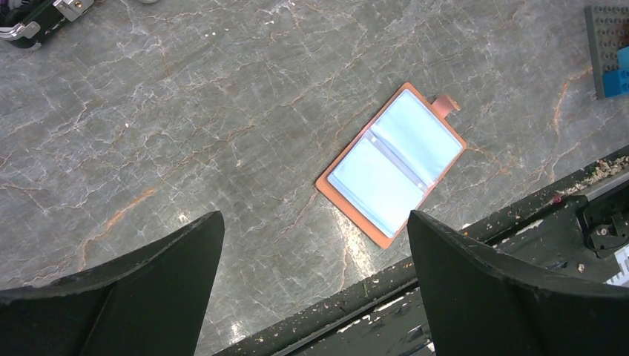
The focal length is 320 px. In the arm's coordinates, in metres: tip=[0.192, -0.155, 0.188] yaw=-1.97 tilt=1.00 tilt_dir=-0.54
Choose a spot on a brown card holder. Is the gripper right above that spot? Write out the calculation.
Brown card holder: pixel (444, 104)
Spot straight below the gripper: (278, 215)
Error right in the picture ≈ 0.189 m
Error up in the picture ≈ 0.128 m
Picture right, in the arm's axes = (cos(yaw), sin(yaw)) = (cos(-1.97), sin(-1.97)) = (-0.389, -0.921)
Picture up, in the arm's axes = (-sin(yaw), cos(yaw)) = (0.921, -0.389)
Move = error right × picture right + error up × picture up = 0.189 × (-0.389, -0.921) + 0.128 × (0.921, -0.389) = (0.044, -0.224) m
Target = tip + move = (0.192, -0.155) + (0.044, -0.224) = (0.236, -0.379) m
Length of the move = √(0.044² + (-0.224)²) = 0.228 m
Lined up (within 0.02 m)? 0.228 ≥ 0.02, so no
